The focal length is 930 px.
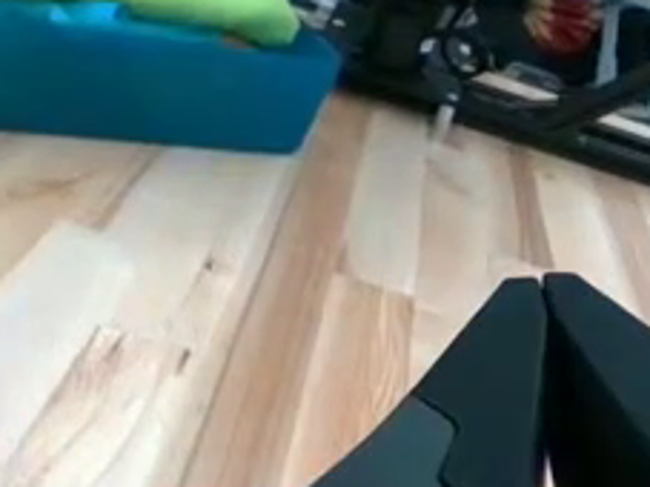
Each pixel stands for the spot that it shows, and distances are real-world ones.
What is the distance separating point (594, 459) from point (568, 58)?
7.731ft

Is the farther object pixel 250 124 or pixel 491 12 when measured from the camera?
pixel 491 12

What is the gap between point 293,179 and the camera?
0.562 meters

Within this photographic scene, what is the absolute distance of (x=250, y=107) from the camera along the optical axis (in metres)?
0.559

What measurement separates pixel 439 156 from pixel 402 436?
1.984 ft

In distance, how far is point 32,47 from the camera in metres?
0.491

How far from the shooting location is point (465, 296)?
49.6cm

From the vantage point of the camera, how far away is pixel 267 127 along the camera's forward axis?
572 millimetres

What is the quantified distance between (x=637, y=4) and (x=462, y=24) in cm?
179.6

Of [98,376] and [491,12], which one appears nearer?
[98,376]

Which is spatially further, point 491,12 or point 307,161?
point 491,12

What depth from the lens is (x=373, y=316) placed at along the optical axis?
17.93 inches

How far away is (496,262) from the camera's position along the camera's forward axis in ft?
1.778

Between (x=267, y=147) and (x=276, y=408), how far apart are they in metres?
0.240

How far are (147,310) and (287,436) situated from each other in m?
0.089

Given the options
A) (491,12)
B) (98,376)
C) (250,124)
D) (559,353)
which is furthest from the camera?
(491,12)

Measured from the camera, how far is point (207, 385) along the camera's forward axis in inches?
14.92

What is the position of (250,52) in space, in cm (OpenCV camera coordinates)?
(-4.1, -11.0, 53.8)

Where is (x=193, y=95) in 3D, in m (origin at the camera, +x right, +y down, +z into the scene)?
(-0.074, -0.086, 0.542)

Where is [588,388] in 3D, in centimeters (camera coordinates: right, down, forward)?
(2.3, 1.3, 8.0)

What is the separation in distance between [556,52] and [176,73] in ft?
6.433

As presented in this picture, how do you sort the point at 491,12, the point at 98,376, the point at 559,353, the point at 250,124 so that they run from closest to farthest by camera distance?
the point at 559,353
the point at 98,376
the point at 250,124
the point at 491,12

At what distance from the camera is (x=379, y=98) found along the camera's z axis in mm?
732
